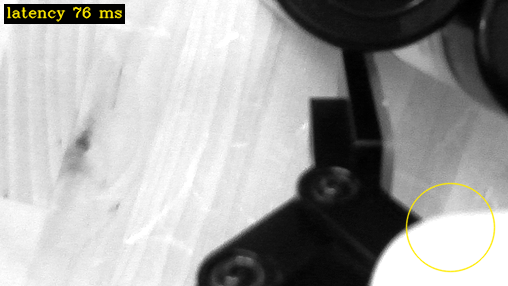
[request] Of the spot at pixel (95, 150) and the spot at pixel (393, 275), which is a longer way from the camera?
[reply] spot at pixel (95, 150)
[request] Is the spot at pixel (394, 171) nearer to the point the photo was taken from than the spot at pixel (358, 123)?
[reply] No
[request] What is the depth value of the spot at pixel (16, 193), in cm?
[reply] 23.7
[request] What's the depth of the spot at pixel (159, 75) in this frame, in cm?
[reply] 22.9
